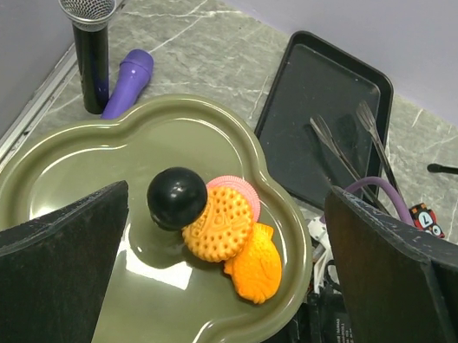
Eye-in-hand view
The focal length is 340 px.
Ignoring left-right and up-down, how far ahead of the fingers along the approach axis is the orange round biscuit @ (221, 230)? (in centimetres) 1.4 centimetres
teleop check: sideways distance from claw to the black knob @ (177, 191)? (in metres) left: 0.023 metres
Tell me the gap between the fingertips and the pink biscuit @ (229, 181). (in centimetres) 9.4 centimetres
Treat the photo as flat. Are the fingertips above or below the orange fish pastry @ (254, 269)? above
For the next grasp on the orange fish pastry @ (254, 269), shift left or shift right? right
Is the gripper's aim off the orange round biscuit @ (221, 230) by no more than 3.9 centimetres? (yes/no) no
